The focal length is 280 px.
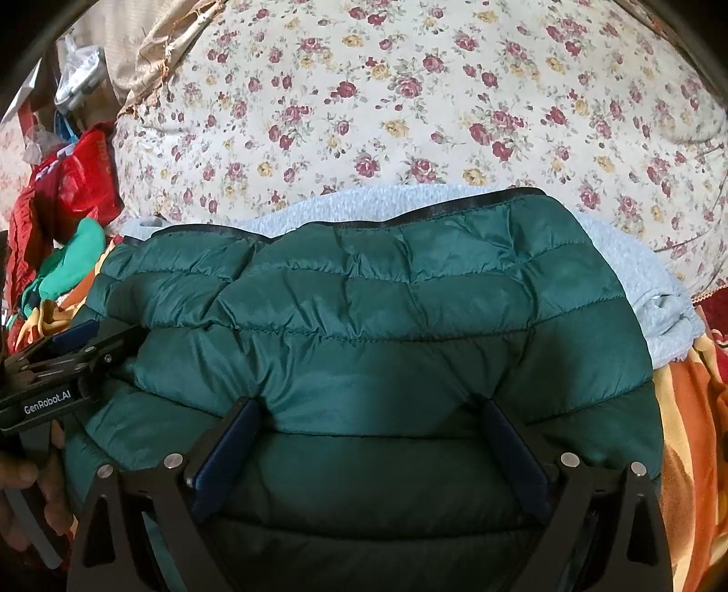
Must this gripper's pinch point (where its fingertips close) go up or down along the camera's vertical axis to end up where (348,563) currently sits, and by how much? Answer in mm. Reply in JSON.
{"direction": "down", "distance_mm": 33}

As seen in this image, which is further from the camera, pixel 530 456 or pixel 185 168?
pixel 185 168

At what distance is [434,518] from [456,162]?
0.970ft

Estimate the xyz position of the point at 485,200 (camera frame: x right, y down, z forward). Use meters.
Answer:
(0.074, -0.075, 0.153)

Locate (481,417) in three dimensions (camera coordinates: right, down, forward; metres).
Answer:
(0.048, 0.040, 0.106)

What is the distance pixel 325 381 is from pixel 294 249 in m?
0.082

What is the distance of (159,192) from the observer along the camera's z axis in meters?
0.365

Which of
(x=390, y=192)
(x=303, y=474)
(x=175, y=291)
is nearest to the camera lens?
(x=303, y=474)

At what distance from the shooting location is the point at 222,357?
0.374 feet

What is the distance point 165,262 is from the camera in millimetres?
155

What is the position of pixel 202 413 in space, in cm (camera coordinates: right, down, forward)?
(-7.5, 4.2, 10.9)

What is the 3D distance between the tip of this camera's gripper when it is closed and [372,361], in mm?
24

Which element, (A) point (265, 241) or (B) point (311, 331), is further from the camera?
(A) point (265, 241)

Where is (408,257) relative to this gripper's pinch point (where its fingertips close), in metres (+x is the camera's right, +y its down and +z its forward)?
(0.023, -0.073, 0.030)

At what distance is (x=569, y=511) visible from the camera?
0.045 m

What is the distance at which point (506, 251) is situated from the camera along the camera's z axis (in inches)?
5.52

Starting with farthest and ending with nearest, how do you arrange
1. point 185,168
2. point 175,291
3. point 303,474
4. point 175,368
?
point 185,168
point 175,291
point 175,368
point 303,474

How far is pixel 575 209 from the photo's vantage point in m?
0.226

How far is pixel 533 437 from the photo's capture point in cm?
7.9

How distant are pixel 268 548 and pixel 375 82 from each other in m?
0.387

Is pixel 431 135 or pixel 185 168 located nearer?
pixel 431 135

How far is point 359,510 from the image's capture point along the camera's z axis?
81mm

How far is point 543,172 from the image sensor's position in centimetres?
22.7

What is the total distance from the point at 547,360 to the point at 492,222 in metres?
0.085

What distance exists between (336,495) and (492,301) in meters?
0.109

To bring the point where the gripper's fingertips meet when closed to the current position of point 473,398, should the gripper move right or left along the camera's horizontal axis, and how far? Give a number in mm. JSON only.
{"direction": "right", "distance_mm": 43}

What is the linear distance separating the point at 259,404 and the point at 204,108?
1.604ft
